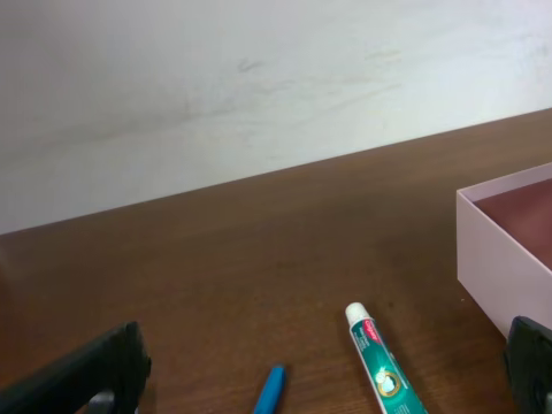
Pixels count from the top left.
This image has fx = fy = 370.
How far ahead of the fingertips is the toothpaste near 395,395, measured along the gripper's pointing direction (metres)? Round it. 0.09 m
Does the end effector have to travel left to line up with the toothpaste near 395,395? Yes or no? no
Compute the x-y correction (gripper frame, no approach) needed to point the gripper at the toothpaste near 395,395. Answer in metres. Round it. 0.04 m right, 0.14 m down
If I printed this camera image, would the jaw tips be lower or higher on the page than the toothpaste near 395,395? higher
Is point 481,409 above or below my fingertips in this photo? below
